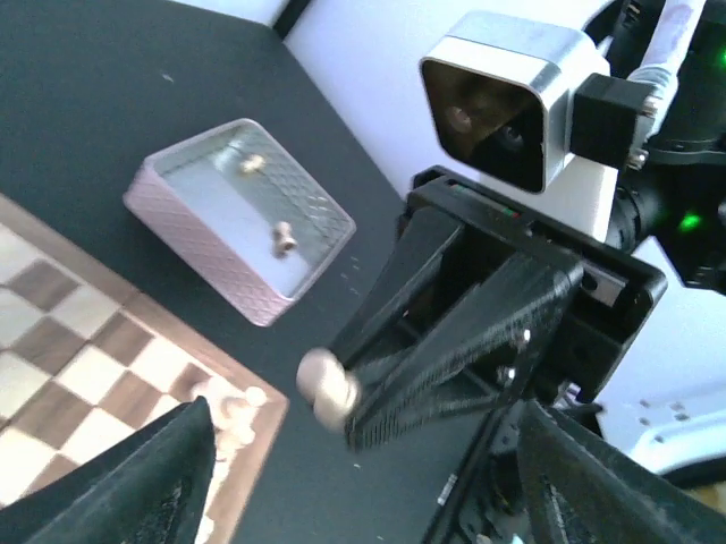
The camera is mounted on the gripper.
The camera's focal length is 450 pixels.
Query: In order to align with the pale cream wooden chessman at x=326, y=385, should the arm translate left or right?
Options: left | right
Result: left
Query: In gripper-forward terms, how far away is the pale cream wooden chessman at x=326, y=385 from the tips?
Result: 2.5cm
